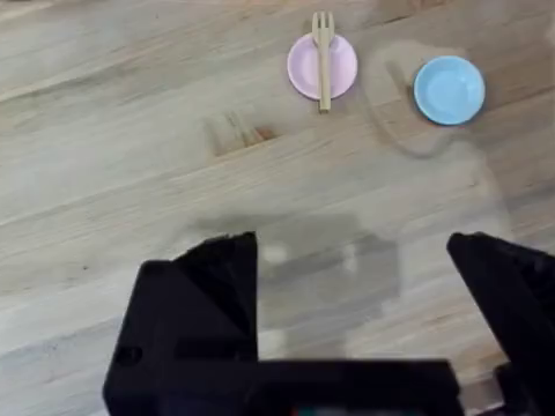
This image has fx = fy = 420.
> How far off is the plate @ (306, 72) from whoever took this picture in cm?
48.5 centimeters.
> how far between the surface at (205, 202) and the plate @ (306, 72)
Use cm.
18.9 centimeters.
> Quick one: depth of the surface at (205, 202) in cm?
47.2 centimeters.
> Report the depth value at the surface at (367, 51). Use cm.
49.6 centimeters.
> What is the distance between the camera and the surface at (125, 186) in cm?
46.9 centimeters.
